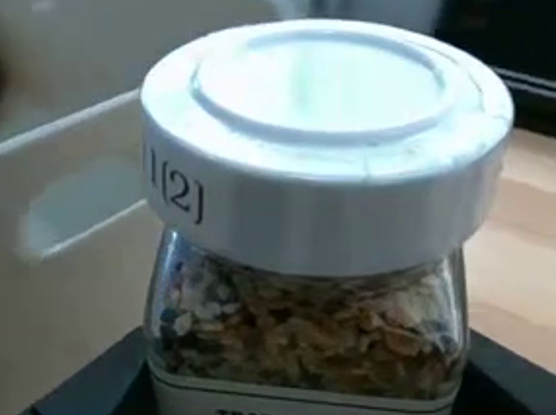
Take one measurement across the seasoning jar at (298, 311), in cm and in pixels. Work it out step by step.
Physical span ≈ 4.0 cm
Edge pixels: (147, 313), (465, 310)
Span in the image = √((465 - 147)² + (313 - 310)²) = 318 px
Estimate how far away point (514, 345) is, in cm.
19.8
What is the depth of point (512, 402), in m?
0.081
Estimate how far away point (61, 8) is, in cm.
24.1
